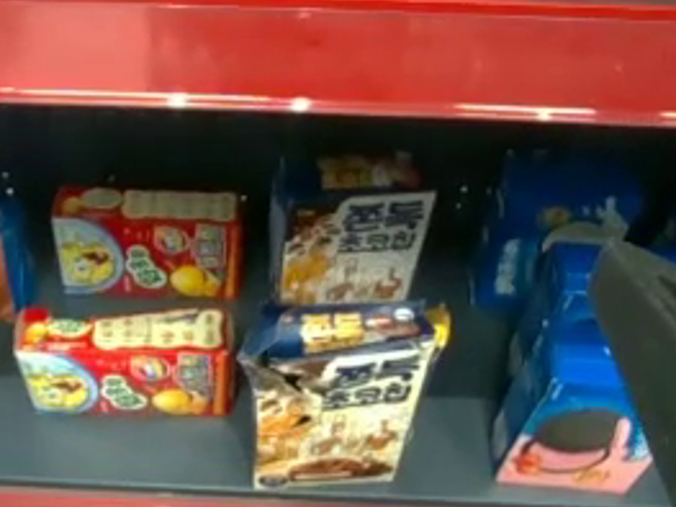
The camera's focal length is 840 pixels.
> Depth reading at the spot at (62, 335)?
A) 53.5 cm
B) 117.4 cm
A) 53.5 cm
> Could you estimate how far the spot at (73, 459) is from the camera?
A) 38.1 cm
B) 18.4 cm
C) 54.8 cm
D) 26.4 cm
C) 54.8 cm
> From where this photo was taken, how far away is the spot at (29, 145)?
A) 65.8 cm
B) 30.5 cm
C) 14.1 cm
A) 65.8 cm
> What's the camera's distance to the spot at (484, 276)?
A) 69.4 cm
B) 123.4 cm
A) 69.4 cm
> please estimate depth for the spot at (605, 477)
A) 34.3 cm
B) 58.9 cm
B) 58.9 cm
